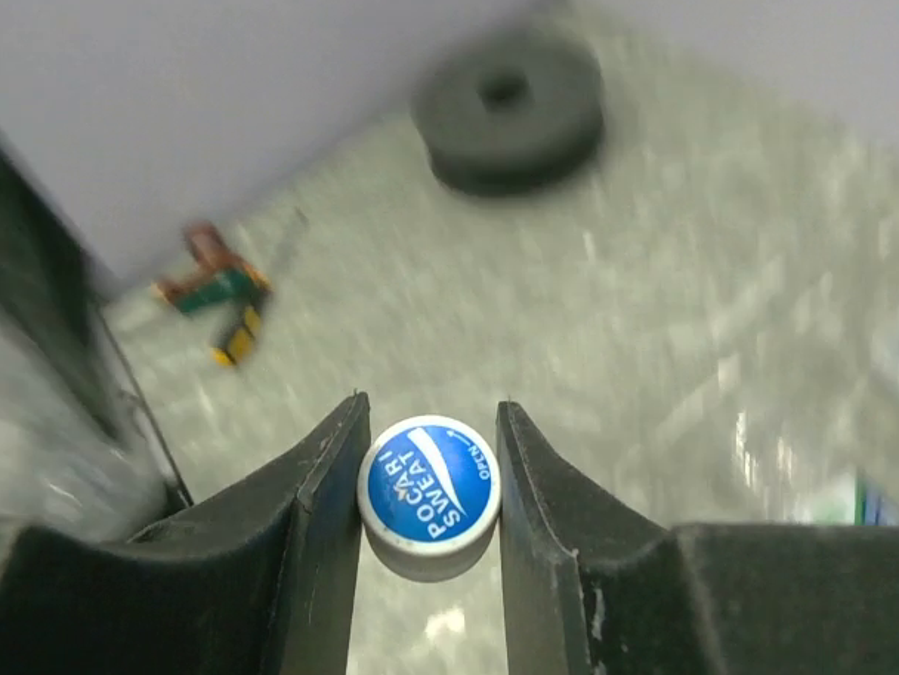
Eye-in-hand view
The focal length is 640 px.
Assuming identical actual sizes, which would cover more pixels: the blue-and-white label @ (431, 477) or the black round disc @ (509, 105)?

the blue-and-white label

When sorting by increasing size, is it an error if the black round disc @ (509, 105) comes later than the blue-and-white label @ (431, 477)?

no

